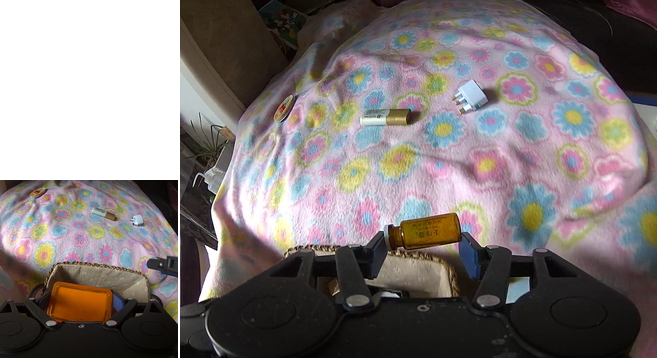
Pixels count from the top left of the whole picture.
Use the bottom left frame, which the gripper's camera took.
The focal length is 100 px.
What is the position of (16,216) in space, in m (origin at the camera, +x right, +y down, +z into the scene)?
(-0.244, -0.179, 0.247)

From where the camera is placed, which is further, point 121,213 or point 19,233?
point 121,213

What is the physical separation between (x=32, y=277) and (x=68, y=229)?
0.159 metres

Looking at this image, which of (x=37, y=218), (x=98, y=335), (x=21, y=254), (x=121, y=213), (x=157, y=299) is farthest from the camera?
(x=121, y=213)

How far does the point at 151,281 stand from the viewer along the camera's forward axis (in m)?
0.251

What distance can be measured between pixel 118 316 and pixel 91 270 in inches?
6.07

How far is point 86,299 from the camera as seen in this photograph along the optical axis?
125 mm

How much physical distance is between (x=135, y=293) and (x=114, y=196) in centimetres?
43.3

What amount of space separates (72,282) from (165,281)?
0.892 ft

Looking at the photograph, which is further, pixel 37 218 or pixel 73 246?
pixel 37 218

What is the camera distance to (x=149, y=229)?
33.6 cm

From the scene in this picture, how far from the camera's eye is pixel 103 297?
0.417 feet

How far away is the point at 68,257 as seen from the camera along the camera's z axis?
230mm

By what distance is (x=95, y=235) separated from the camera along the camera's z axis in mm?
255

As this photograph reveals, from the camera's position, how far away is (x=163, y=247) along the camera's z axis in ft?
0.996

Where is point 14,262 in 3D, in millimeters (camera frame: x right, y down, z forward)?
(-200, -19, 222)

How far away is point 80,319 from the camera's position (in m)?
0.114

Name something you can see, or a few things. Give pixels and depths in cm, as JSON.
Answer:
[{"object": "flowered fleece blanket", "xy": [67, 237], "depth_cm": 23.6}, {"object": "round tin", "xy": [37, 192], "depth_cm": 28.9}]
